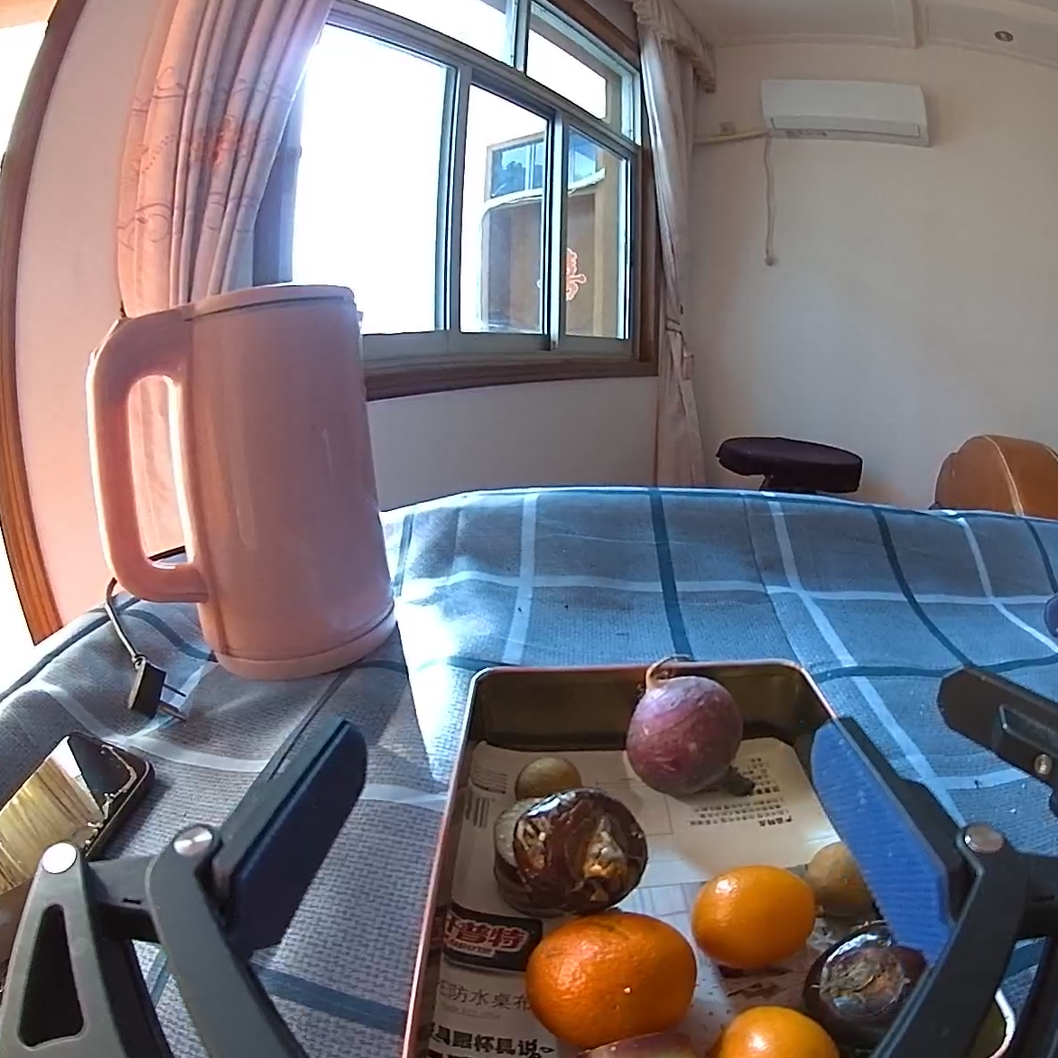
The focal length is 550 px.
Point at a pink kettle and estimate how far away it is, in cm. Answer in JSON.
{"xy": [260, 480], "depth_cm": 26.8}
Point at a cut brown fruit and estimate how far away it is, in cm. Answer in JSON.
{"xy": [576, 848], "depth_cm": 14.1}
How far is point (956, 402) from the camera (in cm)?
199.2
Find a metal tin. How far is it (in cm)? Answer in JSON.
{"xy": [557, 698], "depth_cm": 24.4}
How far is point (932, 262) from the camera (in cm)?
182.7
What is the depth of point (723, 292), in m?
2.374
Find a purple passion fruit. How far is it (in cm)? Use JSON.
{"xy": [684, 737], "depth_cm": 20.3}
